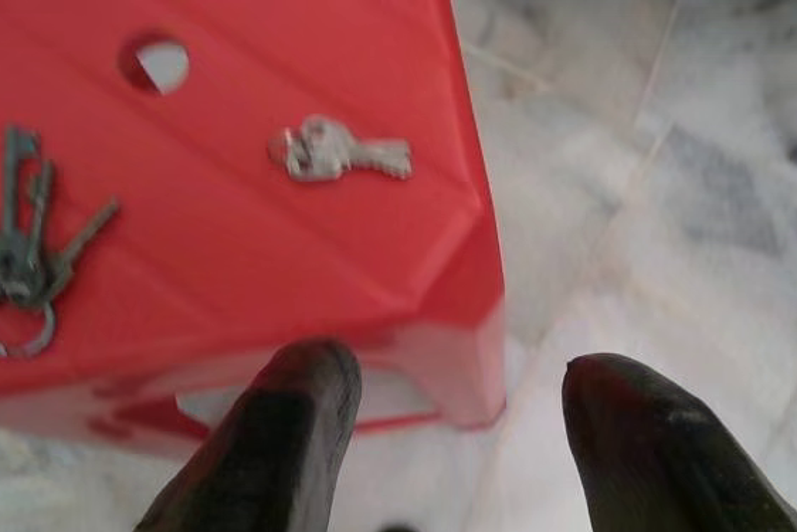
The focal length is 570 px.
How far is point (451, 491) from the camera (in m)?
0.62
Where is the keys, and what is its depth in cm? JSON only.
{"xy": [21, 257], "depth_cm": 22.8}
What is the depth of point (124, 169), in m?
0.24
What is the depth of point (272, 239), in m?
0.23
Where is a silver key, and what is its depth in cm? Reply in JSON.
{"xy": [341, 149], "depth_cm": 23.0}
